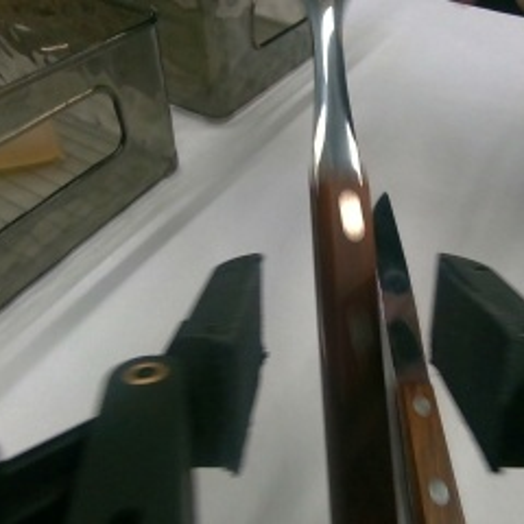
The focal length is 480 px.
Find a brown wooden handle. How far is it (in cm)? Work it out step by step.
Position in the image: (429, 470)
Edges: (405, 459), (446, 449)
Span in pixels = sqrt((446 - 405)**2 + (459 - 449)**2) = 42 px
Physical span ~ 1.3 cm
Distance = focal length * physical span / span in pixels = 480 * 1.3 / 42 = 14.9 cm
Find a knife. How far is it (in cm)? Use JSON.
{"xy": [409, 374], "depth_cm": 17.0}
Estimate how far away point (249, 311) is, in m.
0.085
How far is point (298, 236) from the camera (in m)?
0.224
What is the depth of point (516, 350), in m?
0.071
